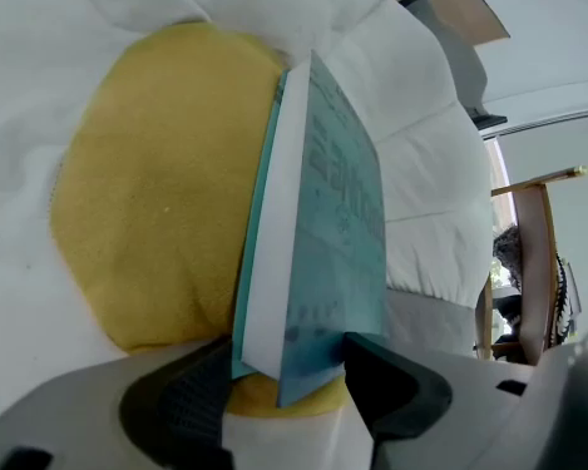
<question>How far is the spot at pixel column 425, row 310 to the spot at pixel column 315, row 248, in centimeters? Round it. Digits only.</question>
<answer>36</answer>
<question>Can you tell how far the spot at pixel column 350, row 260 is from the camera, in centimeters? Round it. Digits only.</question>
<answer>12</answer>
<question>depth check: the spot at pixel column 312, row 250 beyond the spot at pixel column 352, row 252? Write 1 for yes and 0 for no.</question>
<answer>0</answer>
<question>What's the depth to the spot at pixel column 426, row 98, in centimeters? Round it. Digits only.</question>
<answer>25</answer>
<question>Compute the depth of the spot at pixel column 315, row 248 in camera coordinates. Report lengths in centimeters. Round it. Digits only.</question>
<answer>9</answer>
<question>Find the distance between the spot at pixel column 425, row 310 and the camera. Report lengths in centimeters. Round it. Digits only.</question>
<answer>31</answer>
<question>Would the spot at pixel column 352, row 157 be more than 20 centimetres from the camera in this shot? Write 1 for yes and 0 for no.</question>
<answer>0</answer>
